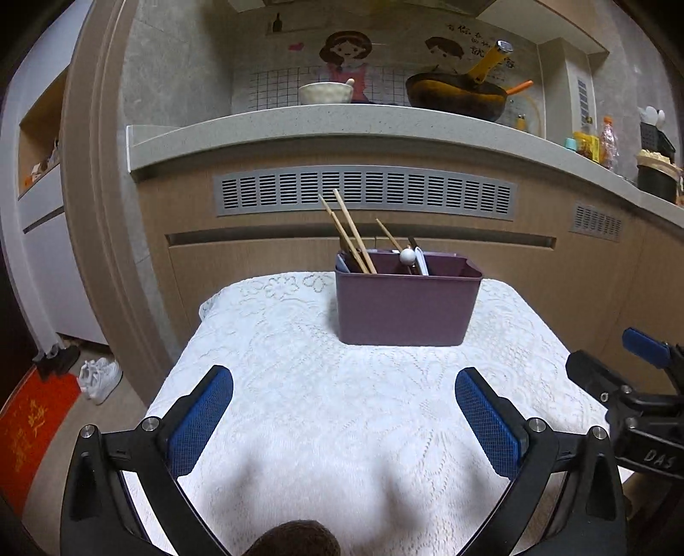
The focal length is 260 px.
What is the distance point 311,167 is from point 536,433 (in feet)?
1.45

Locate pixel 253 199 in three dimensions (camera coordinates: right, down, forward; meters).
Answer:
(-0.157, -0.158, 0.427)

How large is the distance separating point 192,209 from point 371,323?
39.7 centimetres

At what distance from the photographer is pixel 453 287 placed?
288 millimetres

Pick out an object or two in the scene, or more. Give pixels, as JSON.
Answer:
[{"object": "red mat", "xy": [30, 432]}, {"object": "wall sticker", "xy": [481, 43]}]

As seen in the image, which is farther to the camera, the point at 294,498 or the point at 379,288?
the point at 379,288

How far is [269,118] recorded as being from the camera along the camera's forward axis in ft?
1.13

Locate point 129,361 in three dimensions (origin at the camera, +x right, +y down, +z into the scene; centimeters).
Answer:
(-51.2, 17.4, 45.9)

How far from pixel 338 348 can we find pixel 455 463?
19.9 centimetres

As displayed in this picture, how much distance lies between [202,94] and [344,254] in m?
0.73

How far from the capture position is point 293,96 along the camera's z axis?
0.77 meters

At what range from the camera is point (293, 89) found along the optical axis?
2.473 ft

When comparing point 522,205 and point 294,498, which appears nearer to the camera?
point 294,498

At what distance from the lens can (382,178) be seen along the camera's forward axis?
1.352 ft

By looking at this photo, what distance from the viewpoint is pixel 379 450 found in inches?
7.99

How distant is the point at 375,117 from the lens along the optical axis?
1.132 ft

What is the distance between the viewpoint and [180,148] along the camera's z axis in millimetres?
355

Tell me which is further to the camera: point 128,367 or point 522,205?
point 128,367
